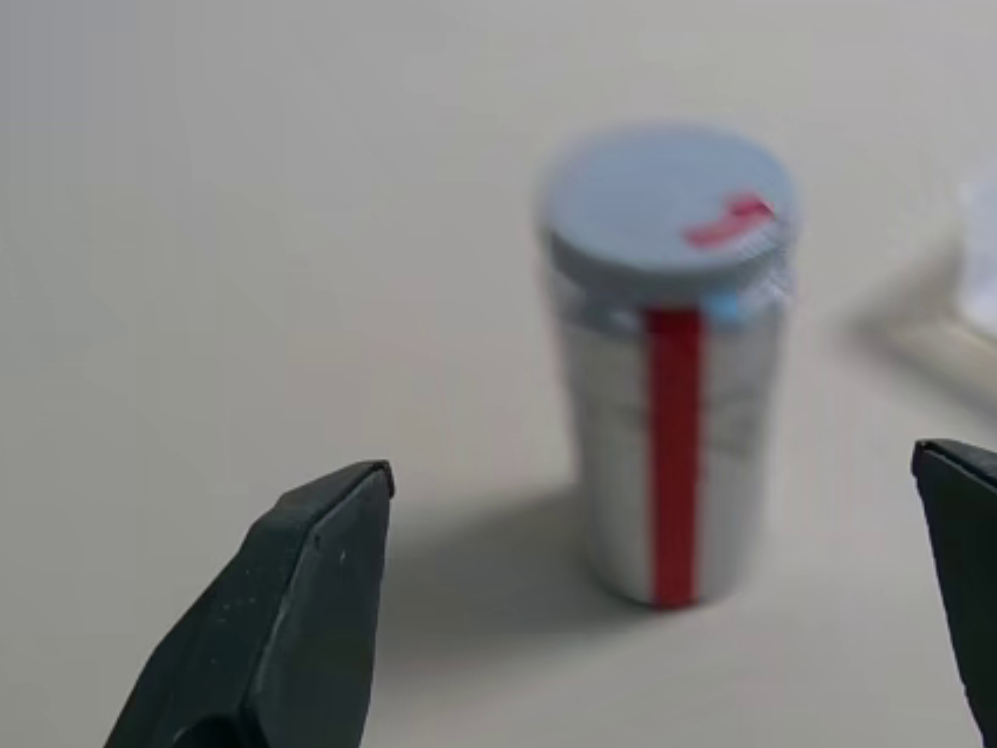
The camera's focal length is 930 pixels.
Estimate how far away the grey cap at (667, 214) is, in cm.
16.5
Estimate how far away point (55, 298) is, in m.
0.338
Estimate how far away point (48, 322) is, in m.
0.329
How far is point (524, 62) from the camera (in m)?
0.451
